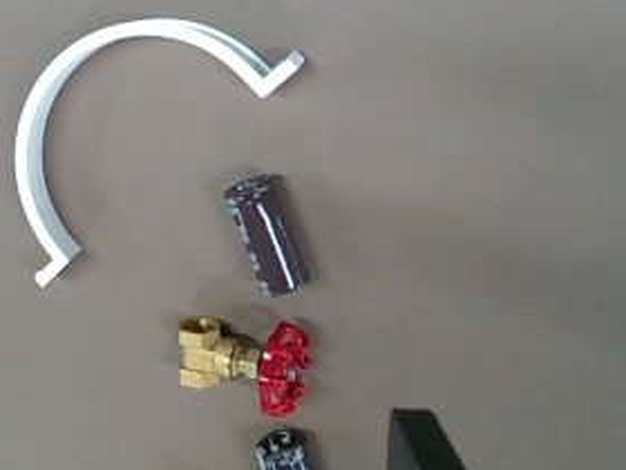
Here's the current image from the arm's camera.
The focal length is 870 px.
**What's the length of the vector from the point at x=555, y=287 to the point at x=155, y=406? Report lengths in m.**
0.24 m

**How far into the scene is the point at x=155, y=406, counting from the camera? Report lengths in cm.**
54 cm

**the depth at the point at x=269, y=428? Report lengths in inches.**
21 in

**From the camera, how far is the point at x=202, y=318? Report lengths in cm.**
52 cm

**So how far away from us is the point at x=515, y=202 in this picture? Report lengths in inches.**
19 in

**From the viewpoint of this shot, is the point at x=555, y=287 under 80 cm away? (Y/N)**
Y

